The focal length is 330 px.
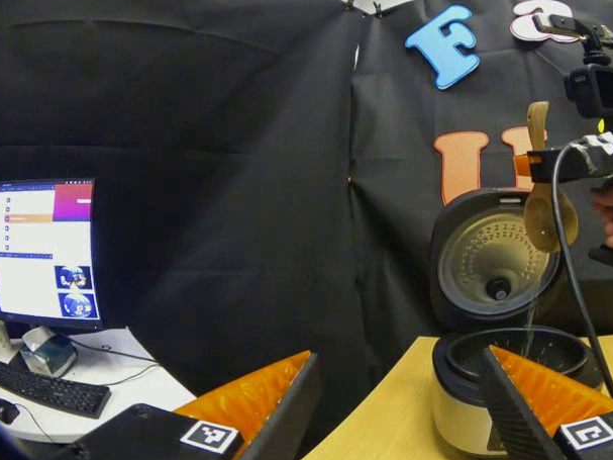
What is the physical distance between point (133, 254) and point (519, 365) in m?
0.770

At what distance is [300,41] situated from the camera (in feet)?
2.860

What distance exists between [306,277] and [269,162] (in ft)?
1.225

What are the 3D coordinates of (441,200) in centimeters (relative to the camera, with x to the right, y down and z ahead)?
(35.9, -9.0, 79.8)

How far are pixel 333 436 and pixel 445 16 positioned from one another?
129.3cm

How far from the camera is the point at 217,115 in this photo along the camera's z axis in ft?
2.516

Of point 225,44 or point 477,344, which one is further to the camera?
point 225,44

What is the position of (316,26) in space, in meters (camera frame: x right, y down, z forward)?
(-0.027, -0.776, 0.897)

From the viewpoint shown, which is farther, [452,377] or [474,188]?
[474,188]

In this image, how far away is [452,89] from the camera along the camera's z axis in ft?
2.626

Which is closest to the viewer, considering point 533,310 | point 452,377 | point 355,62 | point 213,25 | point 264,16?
point 452,377

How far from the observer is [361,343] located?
0.960 m

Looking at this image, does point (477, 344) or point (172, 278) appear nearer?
point (477, 344)

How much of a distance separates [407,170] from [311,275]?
438mm

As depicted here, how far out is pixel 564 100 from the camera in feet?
1.830

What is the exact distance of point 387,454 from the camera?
1.086 ft

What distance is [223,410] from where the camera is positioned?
0.095 metres

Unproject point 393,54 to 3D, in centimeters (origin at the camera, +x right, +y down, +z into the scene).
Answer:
(25.7, -70.0, 93.7)

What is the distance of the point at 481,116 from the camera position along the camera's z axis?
2.429 ft

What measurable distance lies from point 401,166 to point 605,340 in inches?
30.89

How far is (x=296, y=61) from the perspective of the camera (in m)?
0.876

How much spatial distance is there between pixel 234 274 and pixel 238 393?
717mm

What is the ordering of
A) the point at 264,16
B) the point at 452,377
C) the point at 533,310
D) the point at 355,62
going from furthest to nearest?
the point at 355,62
the point at 264,16
the point at 533,310
the point at 452,377
